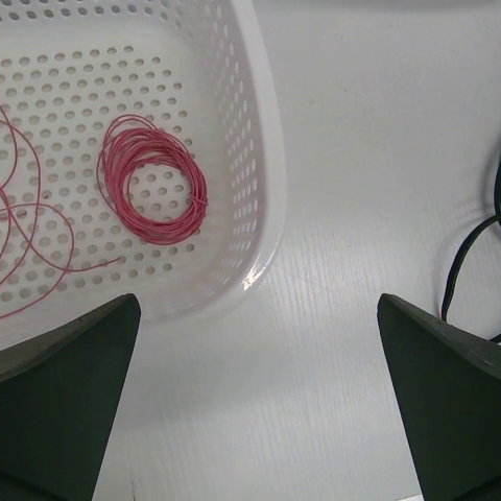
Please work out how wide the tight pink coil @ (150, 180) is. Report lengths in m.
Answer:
Close to 0.064 meters.
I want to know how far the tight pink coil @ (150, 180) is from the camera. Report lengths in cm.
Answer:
Depth: 28.8 centimeters.
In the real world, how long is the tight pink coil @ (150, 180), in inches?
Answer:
Looks like 3.7 inches.
